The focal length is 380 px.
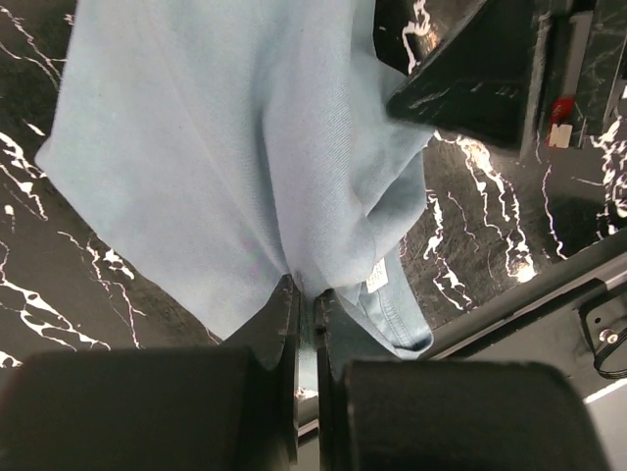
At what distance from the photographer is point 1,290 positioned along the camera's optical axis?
274 millimetres

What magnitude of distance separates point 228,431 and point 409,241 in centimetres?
27.8

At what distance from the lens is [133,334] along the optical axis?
29.9cm

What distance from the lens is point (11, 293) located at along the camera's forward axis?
0.276 metres

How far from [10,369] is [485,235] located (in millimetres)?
329

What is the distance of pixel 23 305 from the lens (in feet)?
0.918

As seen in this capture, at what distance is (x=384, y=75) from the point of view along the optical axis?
242mm

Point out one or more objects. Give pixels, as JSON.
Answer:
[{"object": "cloth", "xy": [235, 146]}]

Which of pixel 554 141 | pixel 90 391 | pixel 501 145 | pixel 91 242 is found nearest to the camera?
pixel 90 391

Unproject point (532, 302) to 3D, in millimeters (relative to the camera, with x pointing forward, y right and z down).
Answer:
(348, 200, 58)

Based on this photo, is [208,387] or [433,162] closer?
[208,387]

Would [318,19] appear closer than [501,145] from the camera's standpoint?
Yes

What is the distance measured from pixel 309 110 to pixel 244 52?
92mm

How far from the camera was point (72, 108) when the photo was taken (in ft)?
0.752

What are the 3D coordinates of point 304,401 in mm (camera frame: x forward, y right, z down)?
(345, -10, 147)

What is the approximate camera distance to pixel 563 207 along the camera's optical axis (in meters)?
0.317

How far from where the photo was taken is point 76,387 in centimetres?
3.2

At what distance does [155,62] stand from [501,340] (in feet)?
1.165
